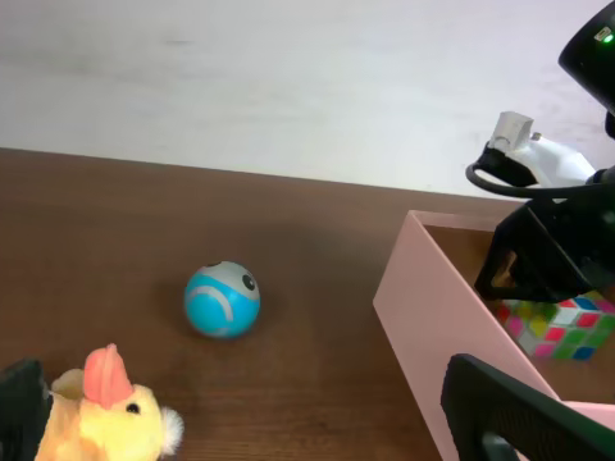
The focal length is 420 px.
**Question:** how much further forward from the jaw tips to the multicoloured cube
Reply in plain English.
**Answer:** Roughly 0.202 m ahead of the tips.

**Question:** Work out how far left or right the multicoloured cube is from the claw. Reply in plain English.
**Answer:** Probably 0.259 m right.

